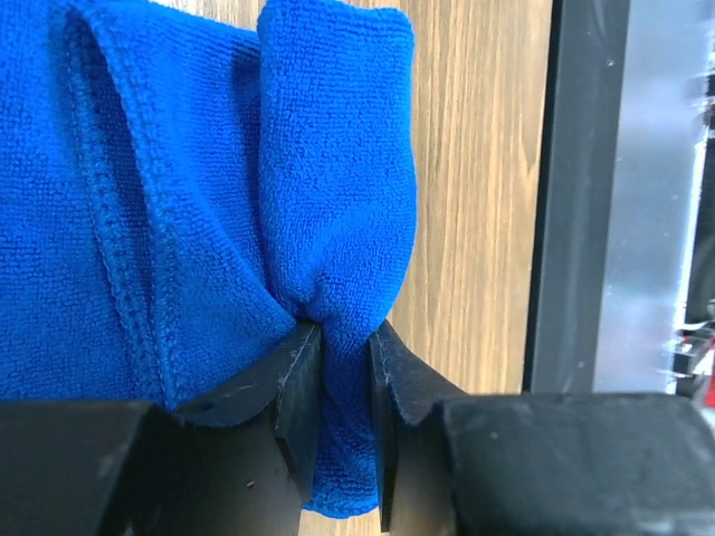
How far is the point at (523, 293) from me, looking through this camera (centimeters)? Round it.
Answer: The depth is 28cm.
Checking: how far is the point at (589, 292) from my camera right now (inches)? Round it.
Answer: About 14in.
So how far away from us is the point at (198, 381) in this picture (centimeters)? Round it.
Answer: I'd estimate 11cm.
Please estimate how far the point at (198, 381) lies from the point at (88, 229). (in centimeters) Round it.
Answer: Best guess: 4cm.
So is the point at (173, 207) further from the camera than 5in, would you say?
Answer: nope
